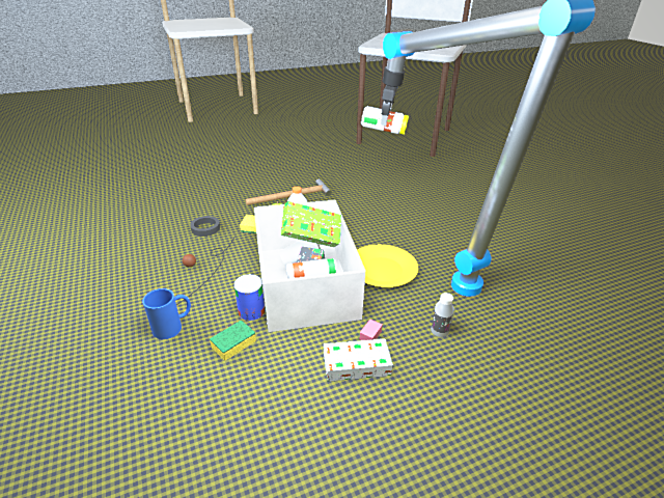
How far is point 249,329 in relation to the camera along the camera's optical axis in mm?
1162

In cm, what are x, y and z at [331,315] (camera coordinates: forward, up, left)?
(121.3, -18.2, 0.1)

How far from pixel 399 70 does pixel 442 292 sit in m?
0.681

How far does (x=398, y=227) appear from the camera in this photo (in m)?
1.637

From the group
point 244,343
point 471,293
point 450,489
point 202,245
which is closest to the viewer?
point 450,489

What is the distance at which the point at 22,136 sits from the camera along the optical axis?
91.04 inches

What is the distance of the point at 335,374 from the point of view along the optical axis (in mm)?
1059

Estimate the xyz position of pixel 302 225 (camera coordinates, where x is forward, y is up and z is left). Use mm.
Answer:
(1248, 65, 83)

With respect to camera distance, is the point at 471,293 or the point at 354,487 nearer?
the point at 354,487

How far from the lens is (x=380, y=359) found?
1.077m

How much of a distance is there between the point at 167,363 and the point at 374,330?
0.528 m

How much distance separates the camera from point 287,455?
0.917 m

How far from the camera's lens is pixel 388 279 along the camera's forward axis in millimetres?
1384

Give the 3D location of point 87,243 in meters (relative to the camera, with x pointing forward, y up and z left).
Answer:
(1.531, 0.020, 0.838)

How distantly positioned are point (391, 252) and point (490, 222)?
38.5 centimetres

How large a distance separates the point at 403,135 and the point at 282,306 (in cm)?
153.2

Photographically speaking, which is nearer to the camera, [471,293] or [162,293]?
[162,293]

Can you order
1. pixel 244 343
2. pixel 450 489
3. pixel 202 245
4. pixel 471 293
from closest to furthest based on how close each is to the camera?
pixel 450 489 < pixel 244 343 < pixel 471 293 < pixel 202 245

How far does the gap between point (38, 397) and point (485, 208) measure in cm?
117.2

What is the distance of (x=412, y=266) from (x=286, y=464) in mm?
730

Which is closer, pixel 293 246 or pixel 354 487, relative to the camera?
pixel 354 487

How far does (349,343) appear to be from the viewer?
3.665 ft

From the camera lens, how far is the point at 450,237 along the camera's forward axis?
5.217 feet
